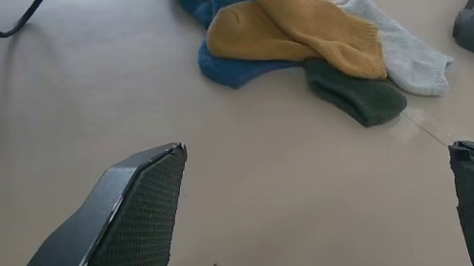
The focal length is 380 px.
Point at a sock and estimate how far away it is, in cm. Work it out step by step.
Position in the image: (372, 100)
Endpoints: (308, 59), (395, 116)
Span in pixels = √((395 − 308)² + (116 − 59)²) = 104 px
True span ≈ 9.1 cm
Depth = focal length × true span ÷ span in pixels = 380 × 9.1 ÷ 104 = 33.2 cm
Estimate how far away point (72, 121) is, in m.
0.265
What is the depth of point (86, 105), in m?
0.277
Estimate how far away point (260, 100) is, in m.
0.315
